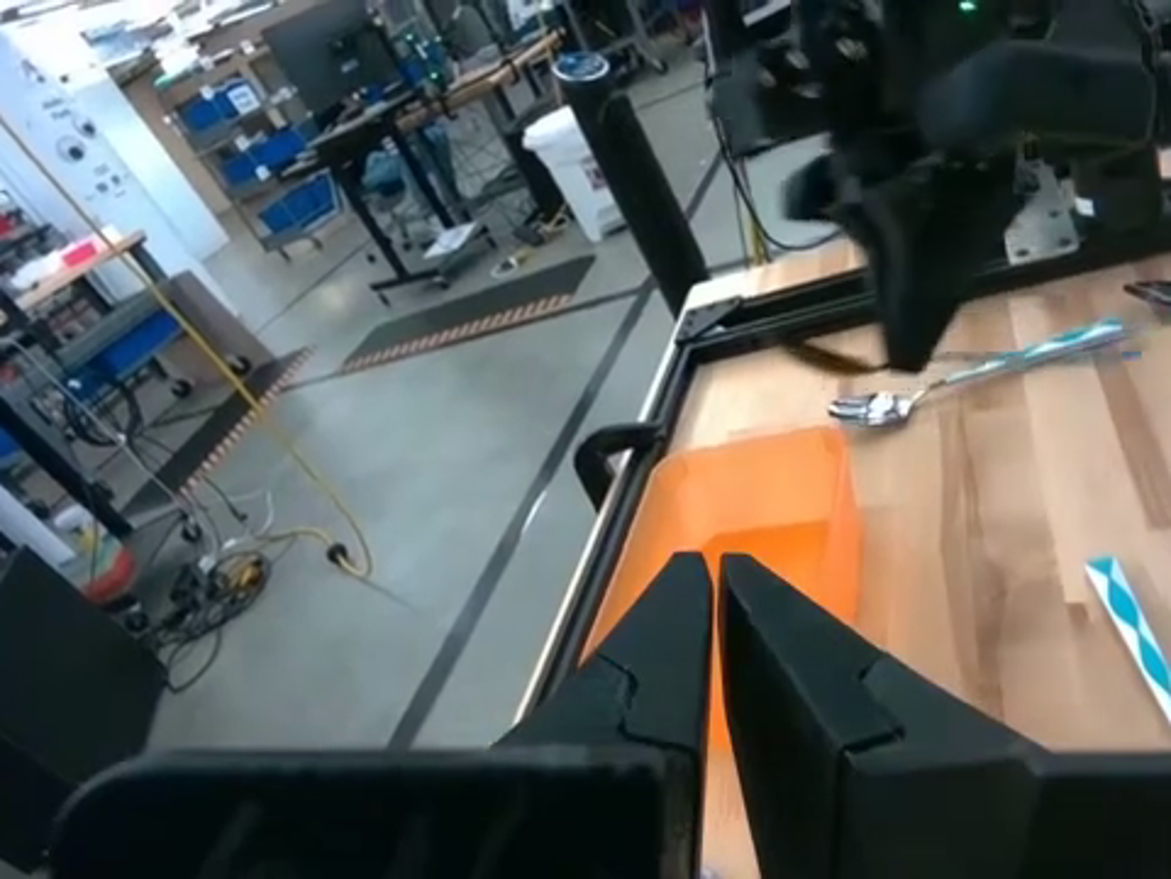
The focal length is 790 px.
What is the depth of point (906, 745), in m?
0.06
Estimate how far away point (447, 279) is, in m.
4.66
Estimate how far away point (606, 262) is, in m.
3.80
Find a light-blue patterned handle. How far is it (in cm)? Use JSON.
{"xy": [1099, 333], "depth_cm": 53.1}
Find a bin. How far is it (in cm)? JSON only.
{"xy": [555, 142], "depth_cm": 369.0}
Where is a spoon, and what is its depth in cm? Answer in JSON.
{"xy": [869, 411], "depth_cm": 56.5}
